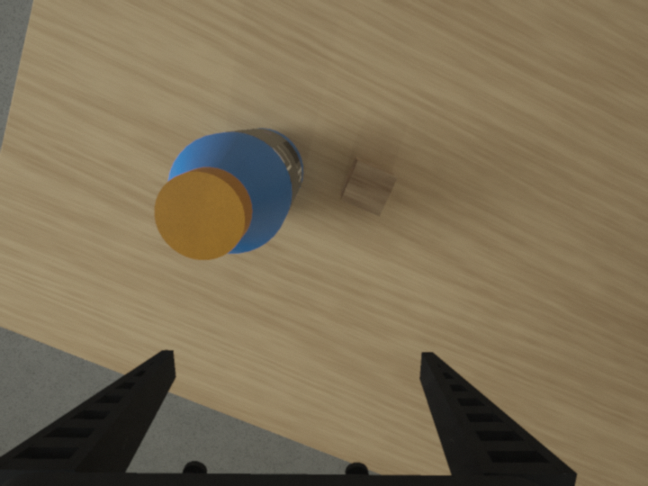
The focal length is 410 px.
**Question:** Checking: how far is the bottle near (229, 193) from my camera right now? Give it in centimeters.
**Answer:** 13.2cm

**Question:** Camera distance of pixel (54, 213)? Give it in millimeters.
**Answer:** 266mm

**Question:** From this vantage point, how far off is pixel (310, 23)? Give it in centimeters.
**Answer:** 23.1cm

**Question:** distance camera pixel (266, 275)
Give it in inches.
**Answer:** 10.9in

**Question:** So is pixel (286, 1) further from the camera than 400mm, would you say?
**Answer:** no

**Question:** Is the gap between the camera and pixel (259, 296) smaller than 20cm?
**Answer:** no

